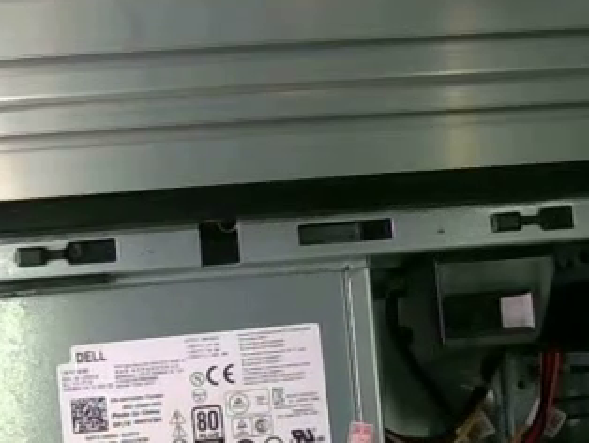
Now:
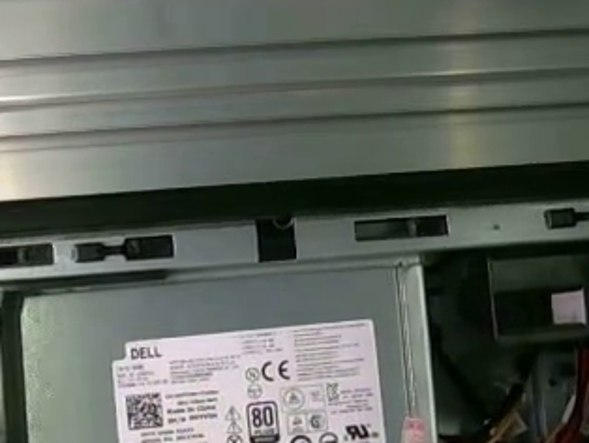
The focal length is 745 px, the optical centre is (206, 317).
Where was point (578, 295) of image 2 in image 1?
[526, 299]
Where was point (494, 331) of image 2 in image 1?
[442, 334]
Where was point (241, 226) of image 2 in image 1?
[184, 230]
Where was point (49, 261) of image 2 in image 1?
out of view
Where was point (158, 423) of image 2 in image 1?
[103, 427]
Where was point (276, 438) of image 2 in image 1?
[221, 442]
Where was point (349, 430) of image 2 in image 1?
[295, 434]
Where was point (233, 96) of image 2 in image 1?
[202, 98]
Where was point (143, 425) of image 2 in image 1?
[88, 429]
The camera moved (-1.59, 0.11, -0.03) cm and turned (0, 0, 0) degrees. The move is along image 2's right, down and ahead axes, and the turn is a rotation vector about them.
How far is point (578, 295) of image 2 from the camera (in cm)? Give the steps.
In image 1: (526, 299)
Lens distortion: small
With the camera's turn undone = (526, 299) rotated by (0, 0, 0) degrees = (526, 299)
Parallax in x = 526 - 578 = -52 px
Pixels from centre = 526 - 206 = 320 px
Depth = (focal length * move right - pixels from centre * move ahead) / parallax = (745 * (-1.59) - 320 * (-0.03)) / (-52) = (-1184.55 - (-9.6)) / (-52) = -1174.95 / (-52) = 22.6 cm
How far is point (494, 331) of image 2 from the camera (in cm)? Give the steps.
In image 1: (442, 334)
Lens distortion: small
With the camera's turn undone = (442, 334) rotated by (0, 0, 0) degrees = (442, 334)
Parallax in x = 442 - 494 = -52 px
Pixels from centre = 442 - 206 = 236 px
Depth = (focal length * move right - pixels from centre * move ahead) / parallax = (745 * (-1.59) - 236 * (-0.03)) / (-52) = (-1184.55 - (-7.08)) / (-52) = -1177.47 / (-52) = 22.6 cm
